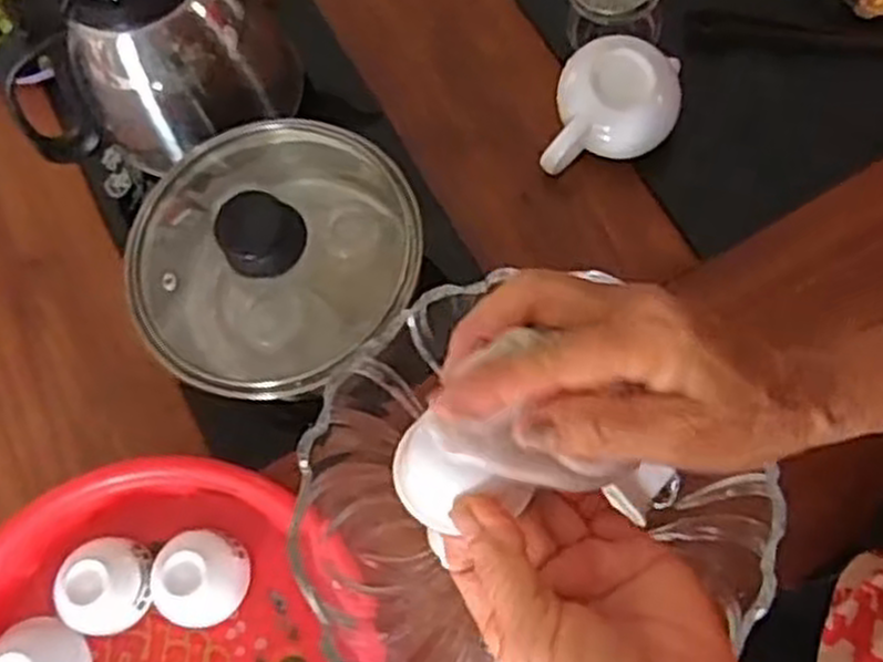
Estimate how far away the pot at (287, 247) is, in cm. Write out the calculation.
Opposite edges: (123, 260), (423, 260)
Actual size ≈ 17.3 cm
Apparent size = 423 - 123 = 300 px
Focal length ≈ 890 px
Depth = focal length · actual size / apparent size = 890 · 17.3 / 300 = 51.3 cm
